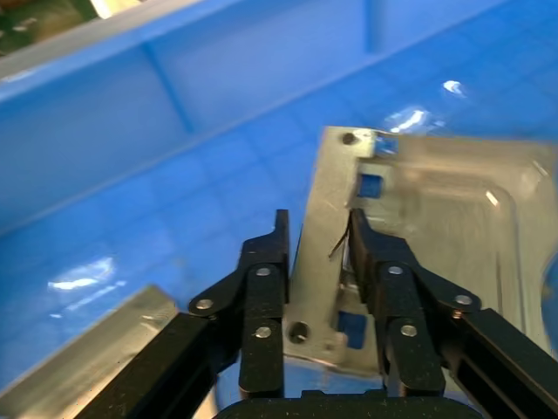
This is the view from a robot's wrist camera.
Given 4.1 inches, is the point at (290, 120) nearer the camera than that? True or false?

false

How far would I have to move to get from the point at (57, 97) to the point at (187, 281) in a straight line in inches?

about 4.4 inches

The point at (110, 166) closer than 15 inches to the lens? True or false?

true

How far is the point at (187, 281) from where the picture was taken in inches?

about 8.0 inches

